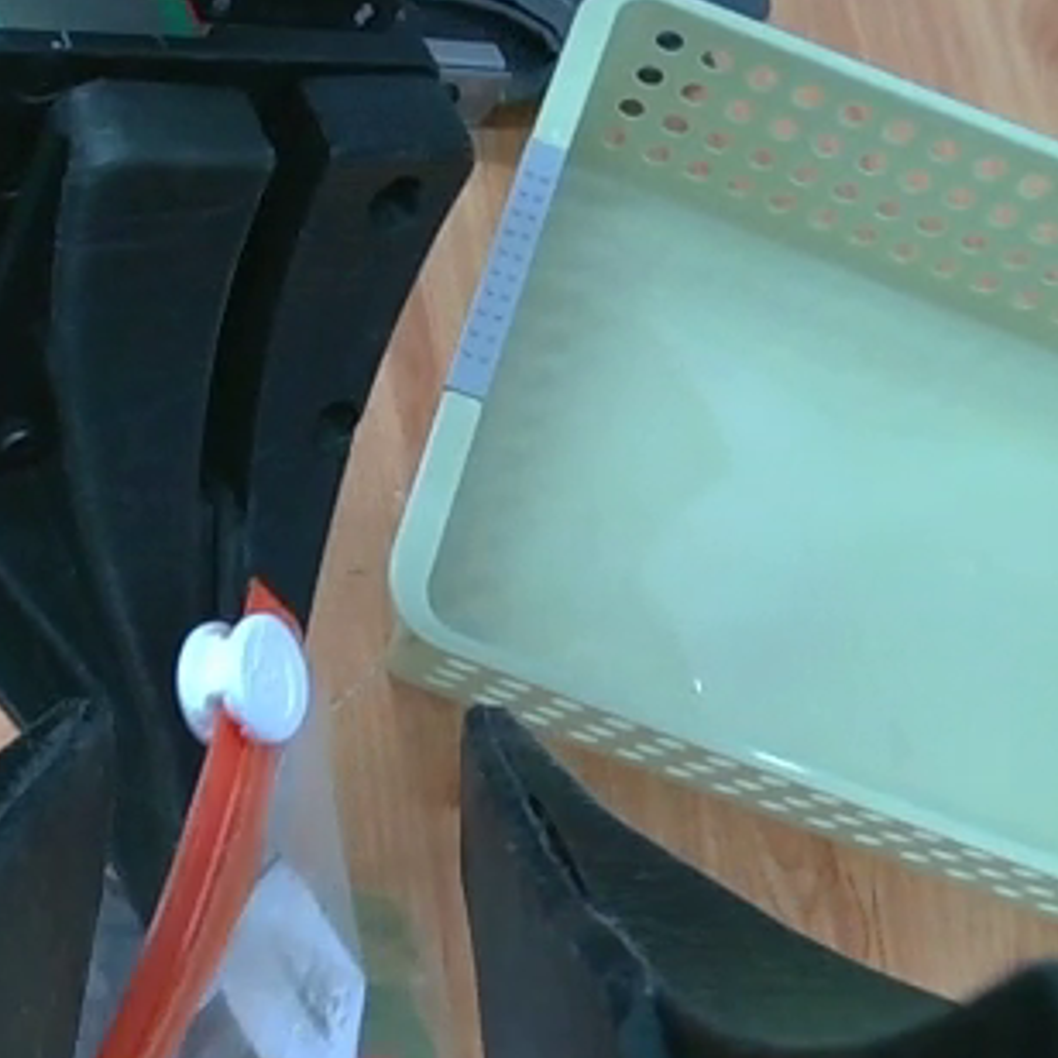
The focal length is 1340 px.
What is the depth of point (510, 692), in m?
0.36
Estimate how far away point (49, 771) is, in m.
0.12
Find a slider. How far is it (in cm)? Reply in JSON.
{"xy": [252, 671], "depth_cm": 16.6}
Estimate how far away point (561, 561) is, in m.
0.42
